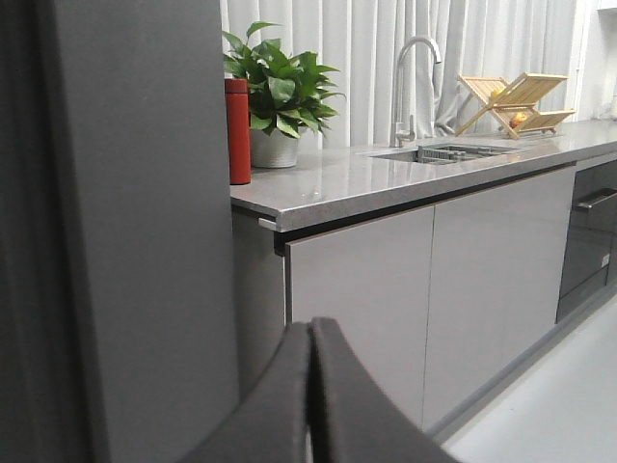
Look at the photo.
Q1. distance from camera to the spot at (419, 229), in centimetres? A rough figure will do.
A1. 117 centimetres from the camera.

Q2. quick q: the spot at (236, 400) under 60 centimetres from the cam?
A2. Nope

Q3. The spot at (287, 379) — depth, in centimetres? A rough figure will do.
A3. I'd say 8 centimetres.

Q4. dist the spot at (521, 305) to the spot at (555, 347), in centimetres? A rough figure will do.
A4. My estimate is 60 centimetres.

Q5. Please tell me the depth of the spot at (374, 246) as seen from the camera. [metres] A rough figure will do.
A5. Around 1.06 metres.

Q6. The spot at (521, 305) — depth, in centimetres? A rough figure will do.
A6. The depth is 172 centimetres.

